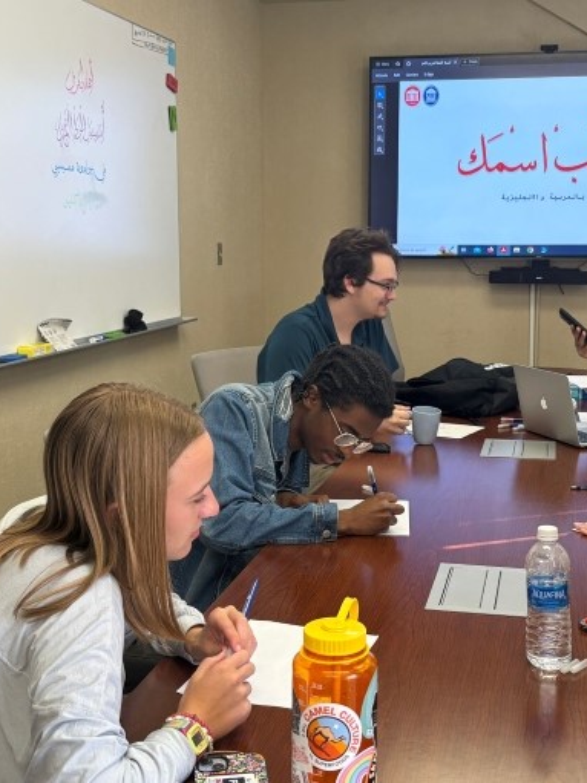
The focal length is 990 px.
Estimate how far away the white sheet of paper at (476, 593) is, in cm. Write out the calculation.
Edges: (430, 588), (526, 595)
Physical size ≈ 16.3 cm
Size in the image = √((526 − 430)² + (595 − 588)²) = 96 px
Depth = focal length × physical size ÷ size in the image = 990 × 16.3 ÷ 96 = 168.1 cm
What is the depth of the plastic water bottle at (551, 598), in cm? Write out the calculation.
Edges: (545, 524), (549, 674)
Physical size ≈ 20.9 cm
Size in the image = √((549 − 545)² + (674 − 524)²) = 150 px
Depth = focal length × physical size ÷ size in the image = 990 × 20.9 ÷ 150 = 137.9 cm
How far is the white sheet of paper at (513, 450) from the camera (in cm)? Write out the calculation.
Edges: (481, 447), (556, 451)
Physical size ≈ 21.3 cm
Size in the image = √((556 − 481)² + (451 − 447)²) = 75 px
Depth = focal length × physical size ÷ size in the image = 990 × 21.3 ÷ 75 = 281.2 cm
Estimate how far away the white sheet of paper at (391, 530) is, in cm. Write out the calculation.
Edges: (329, 502), (410, 502)
Physical size ≈ 16.9 cm
Size in the image = 410 − 329 = 81 px
Depth = focal length × physical size ÷ size in the image = 990 × 16.9 ÷ 81 = 206.6 cm
